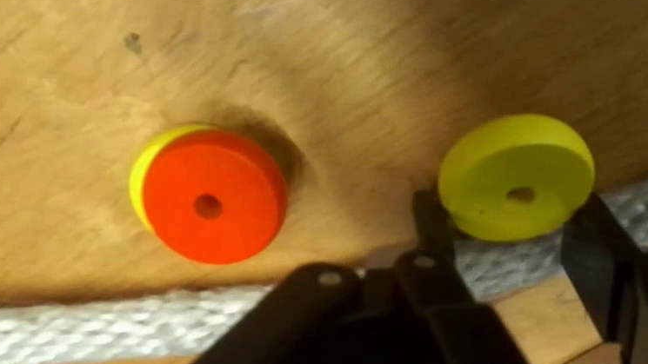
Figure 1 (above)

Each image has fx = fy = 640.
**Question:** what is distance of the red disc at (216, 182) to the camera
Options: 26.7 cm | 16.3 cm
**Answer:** 16.3 cm

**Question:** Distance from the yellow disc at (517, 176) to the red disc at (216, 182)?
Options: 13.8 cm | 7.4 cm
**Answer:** 7.4 cm

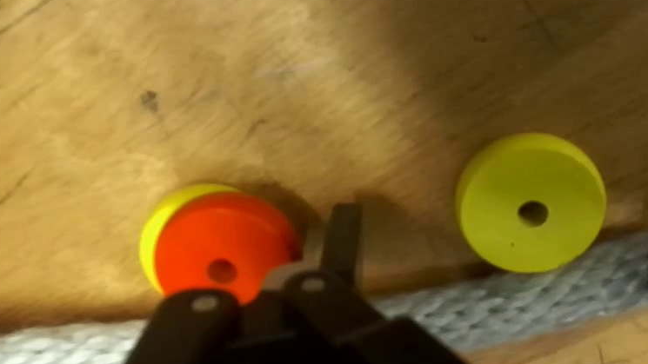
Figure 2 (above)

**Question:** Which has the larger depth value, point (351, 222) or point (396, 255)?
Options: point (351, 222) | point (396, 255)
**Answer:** point (396, 255)

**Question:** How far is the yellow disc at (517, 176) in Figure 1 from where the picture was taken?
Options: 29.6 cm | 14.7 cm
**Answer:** 14.7 cm

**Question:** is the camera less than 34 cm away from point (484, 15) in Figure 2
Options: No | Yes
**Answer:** Yes

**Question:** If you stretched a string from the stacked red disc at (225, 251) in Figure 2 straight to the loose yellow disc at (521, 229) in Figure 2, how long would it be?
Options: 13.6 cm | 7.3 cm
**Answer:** 7.3 cm

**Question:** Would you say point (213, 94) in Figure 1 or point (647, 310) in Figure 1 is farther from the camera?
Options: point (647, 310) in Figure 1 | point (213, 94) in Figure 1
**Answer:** point (213, 94) in Figure 1

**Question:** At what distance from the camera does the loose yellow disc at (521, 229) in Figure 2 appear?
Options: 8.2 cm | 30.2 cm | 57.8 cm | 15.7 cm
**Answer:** 15.7 cm

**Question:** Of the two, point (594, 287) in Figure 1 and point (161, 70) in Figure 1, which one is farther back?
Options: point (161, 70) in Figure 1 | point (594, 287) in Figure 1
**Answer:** point (161, 70) in Figure 1

